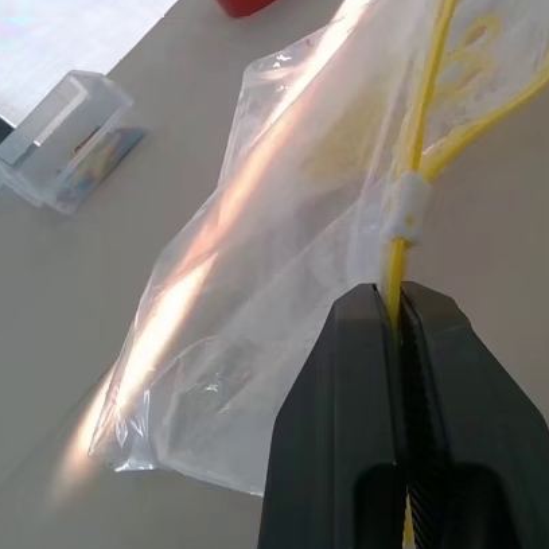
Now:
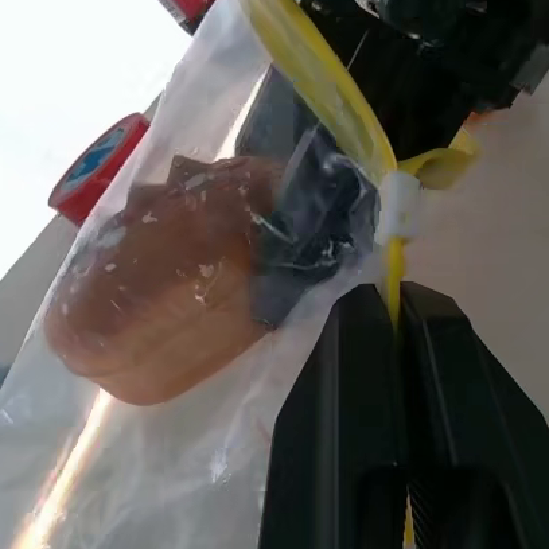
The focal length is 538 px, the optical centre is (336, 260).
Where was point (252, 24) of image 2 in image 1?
out of view
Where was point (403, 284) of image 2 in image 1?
on the gripper
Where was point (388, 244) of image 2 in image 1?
moved
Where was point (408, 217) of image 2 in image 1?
moved
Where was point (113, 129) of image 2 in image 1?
out of view
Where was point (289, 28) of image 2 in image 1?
out of view
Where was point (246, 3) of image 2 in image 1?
out of view
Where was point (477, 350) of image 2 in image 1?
on the gripper
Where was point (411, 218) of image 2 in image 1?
moved
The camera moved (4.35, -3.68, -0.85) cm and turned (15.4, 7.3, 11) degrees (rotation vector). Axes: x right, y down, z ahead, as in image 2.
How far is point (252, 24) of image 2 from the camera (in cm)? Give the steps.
Match in image 1: out of view, so can't triangulate
Depth by eye ≈ 12.2 cm
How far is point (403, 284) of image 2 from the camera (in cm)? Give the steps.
Match in image 1: it moves with the camera, so can't triangulate
Depth by eye ≈ 9.1 cm
